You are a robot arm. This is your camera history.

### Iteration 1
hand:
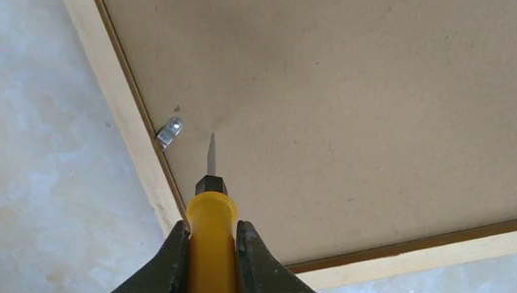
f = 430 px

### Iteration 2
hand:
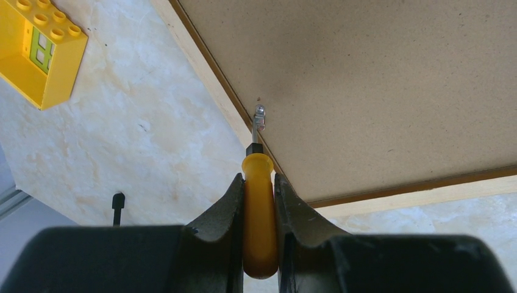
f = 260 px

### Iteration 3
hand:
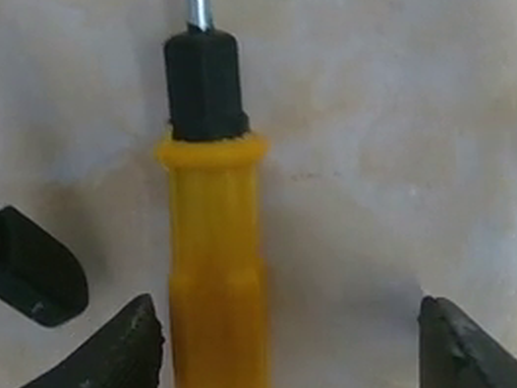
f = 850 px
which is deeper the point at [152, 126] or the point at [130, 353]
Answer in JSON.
{"estimate": "point at [152, 126]"}
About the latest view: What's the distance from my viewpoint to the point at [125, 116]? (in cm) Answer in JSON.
{"estimate_cm": 15}
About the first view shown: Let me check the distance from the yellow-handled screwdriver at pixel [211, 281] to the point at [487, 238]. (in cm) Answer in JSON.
{"estimate_cm": 18}
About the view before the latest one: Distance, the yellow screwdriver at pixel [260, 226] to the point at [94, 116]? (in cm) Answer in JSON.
{"estimate_cm": 29}
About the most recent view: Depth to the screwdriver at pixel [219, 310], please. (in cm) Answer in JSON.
{"estimate_cm": 14}
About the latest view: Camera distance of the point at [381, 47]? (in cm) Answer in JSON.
{"estimate_cm": 14}
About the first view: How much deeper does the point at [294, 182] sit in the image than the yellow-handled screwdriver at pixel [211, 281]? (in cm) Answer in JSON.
{"estimate_cm": 13}
